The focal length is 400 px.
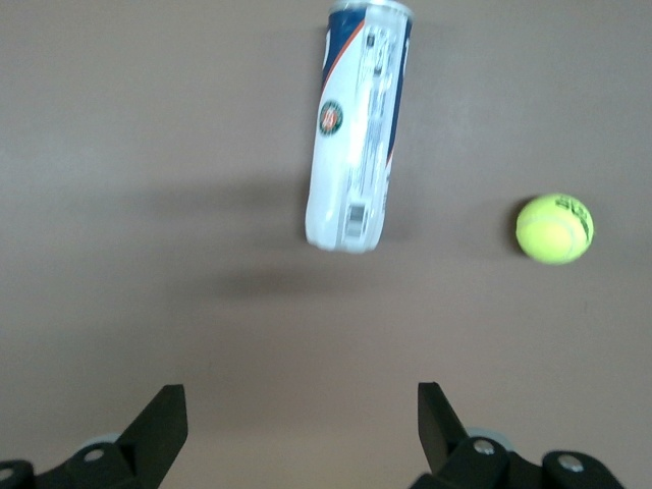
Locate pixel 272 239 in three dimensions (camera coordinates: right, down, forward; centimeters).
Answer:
(-6.1, -0.7, 43.0)

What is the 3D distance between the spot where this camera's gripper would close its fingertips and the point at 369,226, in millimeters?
216

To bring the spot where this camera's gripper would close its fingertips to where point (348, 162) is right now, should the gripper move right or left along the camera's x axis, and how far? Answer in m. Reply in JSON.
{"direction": "right", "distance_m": 0.029}

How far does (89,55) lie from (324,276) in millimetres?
332

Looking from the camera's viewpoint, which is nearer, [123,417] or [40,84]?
[40,84]

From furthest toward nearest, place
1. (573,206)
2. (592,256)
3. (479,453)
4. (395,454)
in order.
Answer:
(395,454)
(592,256)
(573,206)
(479,453)

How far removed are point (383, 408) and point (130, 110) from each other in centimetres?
43.4

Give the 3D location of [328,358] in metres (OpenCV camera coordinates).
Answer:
(0.000, 0.130, 0.456)

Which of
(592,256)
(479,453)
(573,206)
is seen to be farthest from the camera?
(592,256)

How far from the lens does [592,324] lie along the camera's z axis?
437 millimetres

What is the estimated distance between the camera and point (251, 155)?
41.2cm

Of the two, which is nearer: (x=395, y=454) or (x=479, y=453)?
(x=479, y=453)

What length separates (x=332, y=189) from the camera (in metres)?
0.35

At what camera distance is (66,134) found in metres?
0.41

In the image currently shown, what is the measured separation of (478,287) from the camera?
1.422 feet

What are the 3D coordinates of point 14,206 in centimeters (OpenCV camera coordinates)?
(-34.6, -4.4, 43.1)

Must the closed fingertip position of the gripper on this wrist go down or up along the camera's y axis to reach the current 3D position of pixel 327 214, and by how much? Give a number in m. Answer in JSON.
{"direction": "up", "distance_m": 0.088}

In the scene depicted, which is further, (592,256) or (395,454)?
(395,454)

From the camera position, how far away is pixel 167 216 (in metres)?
0.43

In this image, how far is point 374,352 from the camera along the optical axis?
1.488 feet

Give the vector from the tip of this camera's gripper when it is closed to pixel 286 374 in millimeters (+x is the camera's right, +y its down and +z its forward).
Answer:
(-38, 91, 299)

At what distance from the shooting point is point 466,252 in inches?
16.77

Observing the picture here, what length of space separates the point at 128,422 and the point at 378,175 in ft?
1.40

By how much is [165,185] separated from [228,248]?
0.09 meters

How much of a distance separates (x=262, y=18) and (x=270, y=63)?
42 mm

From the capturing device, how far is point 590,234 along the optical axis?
365 mm

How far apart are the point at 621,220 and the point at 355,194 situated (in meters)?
0.29
